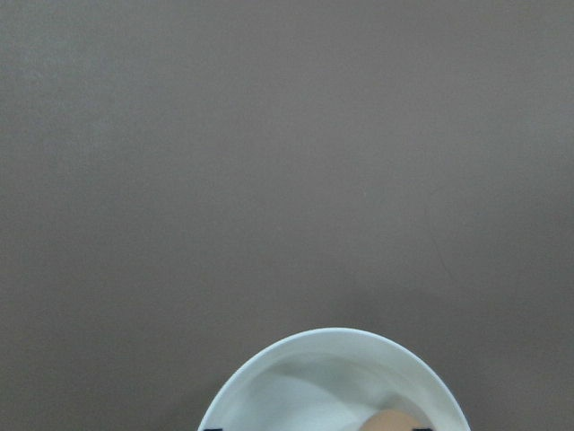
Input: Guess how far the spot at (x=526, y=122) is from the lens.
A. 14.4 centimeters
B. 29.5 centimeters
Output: B.
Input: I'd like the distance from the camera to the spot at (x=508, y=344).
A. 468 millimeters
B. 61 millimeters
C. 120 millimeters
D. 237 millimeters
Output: D.
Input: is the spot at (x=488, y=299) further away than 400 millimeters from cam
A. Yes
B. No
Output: B.
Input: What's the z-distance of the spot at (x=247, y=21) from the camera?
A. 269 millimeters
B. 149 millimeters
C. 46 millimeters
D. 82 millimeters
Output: A.
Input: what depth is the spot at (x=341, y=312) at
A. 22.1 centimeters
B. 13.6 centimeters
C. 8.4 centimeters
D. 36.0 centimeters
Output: A.
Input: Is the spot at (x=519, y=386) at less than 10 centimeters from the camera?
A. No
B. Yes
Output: A.
